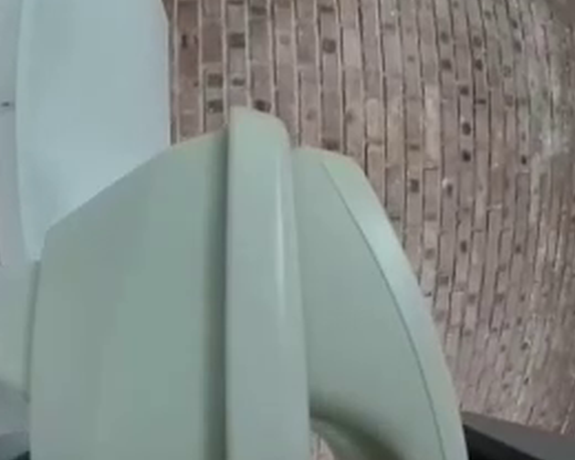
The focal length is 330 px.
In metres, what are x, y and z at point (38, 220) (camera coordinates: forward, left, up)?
(0.214, 0.186, 0.010)

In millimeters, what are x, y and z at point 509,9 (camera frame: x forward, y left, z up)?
(886, -720, 716)

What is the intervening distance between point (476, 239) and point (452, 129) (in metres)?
0.333

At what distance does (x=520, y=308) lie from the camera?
1.021 metres

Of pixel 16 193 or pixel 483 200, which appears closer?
pixel 16 193

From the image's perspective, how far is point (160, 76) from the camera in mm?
656

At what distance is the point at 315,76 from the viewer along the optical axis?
0.807m

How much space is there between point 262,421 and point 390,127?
90.7 cm

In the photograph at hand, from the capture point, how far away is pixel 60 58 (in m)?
0.240

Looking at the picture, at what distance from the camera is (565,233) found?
3.359ft

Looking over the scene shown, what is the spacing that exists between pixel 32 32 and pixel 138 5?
0.363 meters

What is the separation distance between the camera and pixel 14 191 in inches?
9.21

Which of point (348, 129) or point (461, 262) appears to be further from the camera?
point (461, 262)

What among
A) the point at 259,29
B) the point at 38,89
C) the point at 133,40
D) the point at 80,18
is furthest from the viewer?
the point at 259,29

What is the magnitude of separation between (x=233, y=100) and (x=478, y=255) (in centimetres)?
82.9

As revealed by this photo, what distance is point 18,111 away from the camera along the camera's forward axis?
18.2 cm

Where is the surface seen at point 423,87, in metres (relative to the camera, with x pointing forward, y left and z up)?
(0.862, -0.373, 0.392)

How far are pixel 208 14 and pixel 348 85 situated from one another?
0.387 m

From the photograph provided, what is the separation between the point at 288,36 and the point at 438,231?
0.658 m

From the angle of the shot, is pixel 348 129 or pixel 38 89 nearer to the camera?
pixel 38 89

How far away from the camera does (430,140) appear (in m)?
0.883

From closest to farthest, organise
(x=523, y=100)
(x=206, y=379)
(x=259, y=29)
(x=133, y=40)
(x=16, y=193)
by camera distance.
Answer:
1. (x=206, y=379)
2. (x=16, y=193)
3. (x=133, y=40)
4. (x=259, y=29)
5. (x=523, y=100)

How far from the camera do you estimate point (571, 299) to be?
1.076 meters
